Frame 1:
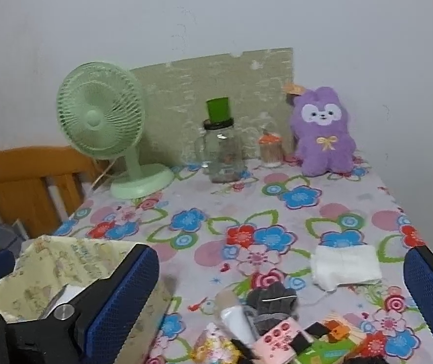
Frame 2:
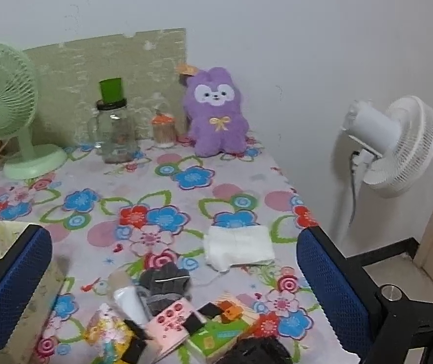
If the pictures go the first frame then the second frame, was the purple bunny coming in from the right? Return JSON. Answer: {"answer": "yes"}
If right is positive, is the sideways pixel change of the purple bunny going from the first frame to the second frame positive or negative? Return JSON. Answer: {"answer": "negative"}
